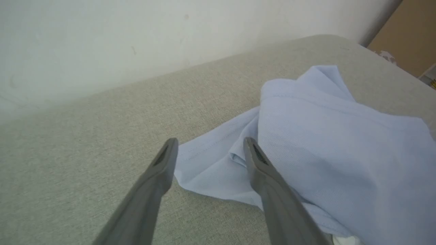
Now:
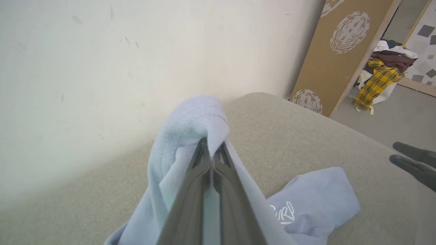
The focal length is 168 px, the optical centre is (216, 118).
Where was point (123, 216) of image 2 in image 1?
[159, 139]
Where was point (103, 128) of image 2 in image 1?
[140, 41]
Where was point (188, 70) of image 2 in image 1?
out of view
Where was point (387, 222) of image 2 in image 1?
out of view
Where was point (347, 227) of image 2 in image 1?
out of view
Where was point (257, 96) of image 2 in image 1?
[333, 38]
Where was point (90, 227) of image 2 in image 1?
[117, 144]
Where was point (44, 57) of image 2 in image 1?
out of view
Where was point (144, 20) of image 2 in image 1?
out of view
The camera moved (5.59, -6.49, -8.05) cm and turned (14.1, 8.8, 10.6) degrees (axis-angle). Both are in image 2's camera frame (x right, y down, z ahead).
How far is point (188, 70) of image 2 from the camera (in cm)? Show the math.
In image 1: out of view, so can't triangulate
Depth by eye ≈ 50.1 cm
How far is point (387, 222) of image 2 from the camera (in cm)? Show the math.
In image 1: out of view, so can't triangulate
Depth by eye ≈ 26.4 cm
